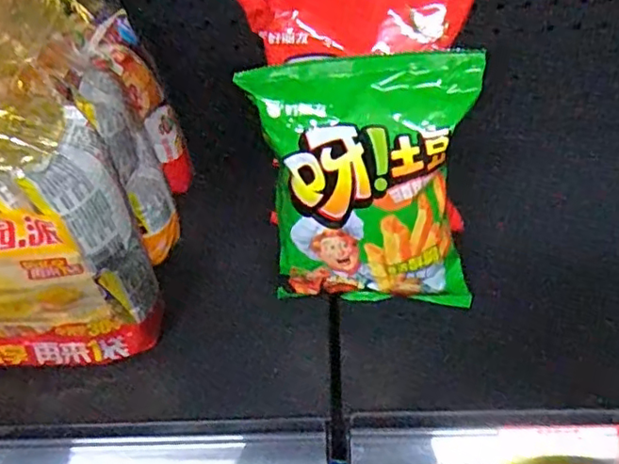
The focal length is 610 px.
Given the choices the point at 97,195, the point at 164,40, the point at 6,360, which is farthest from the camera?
the point at 164,40

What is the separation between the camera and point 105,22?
512 mm

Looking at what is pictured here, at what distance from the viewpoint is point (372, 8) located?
421 millimetres

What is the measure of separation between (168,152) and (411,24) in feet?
0.858

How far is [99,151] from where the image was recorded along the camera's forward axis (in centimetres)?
37.4

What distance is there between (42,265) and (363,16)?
0.269 m

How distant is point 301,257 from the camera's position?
43.6cm

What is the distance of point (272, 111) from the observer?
1.248 feet

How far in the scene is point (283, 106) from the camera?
0.380 m

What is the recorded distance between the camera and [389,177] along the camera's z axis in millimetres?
381

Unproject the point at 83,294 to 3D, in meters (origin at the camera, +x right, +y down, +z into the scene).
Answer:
(-0.149, 0.041, 0.400)

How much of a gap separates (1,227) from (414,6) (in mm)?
303

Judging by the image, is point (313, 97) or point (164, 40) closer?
point (313, 97)

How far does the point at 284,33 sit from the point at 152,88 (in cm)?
17.1

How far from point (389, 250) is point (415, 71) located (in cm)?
11.8

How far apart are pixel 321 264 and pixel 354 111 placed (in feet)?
0.376

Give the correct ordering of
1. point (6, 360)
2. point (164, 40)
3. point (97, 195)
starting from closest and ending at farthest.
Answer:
point (97, 195) → point (6, 360) → point (164, 40)

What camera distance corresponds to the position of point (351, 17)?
1.384 feet

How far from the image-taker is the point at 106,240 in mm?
381

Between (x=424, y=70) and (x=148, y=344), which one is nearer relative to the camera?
(x=424, y=70)

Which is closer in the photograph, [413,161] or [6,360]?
[413,161]

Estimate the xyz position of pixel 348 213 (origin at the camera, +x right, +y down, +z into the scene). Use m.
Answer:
(0.025, -0.012, 0.396)

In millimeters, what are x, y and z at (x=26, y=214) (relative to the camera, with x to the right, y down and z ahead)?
(-167, -11, 357)
